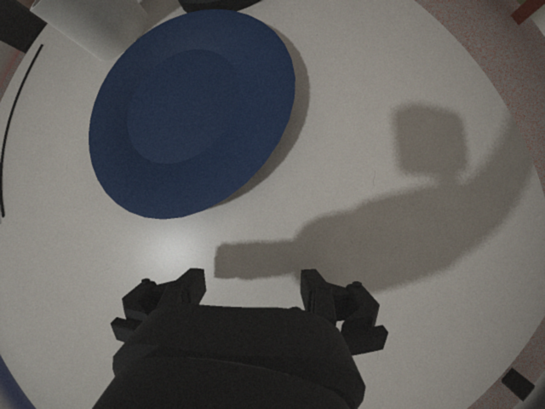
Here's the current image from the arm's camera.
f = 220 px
Camera-to-plate seen at x=191, y=112 range? [millimetres] No need to be exact. Just the number.
Answer:
127
How far is point x=195, y=249 from where the picture was taken? [millimetres] No need to be exact. Just the number.
Answer:
131
Which one's nearer, point x=269, y=72 or point x=65, y=162?
Answer:
point x=269, y=72
Range to point x=285, y=250? [millimetres] No need to be exact. Just the number.
Answer:
127
Now find how far point x=65, y=162 is from the plate seen at x=191, y=112. [millimetres] No need to be exact. Just the number.
Answer:
148
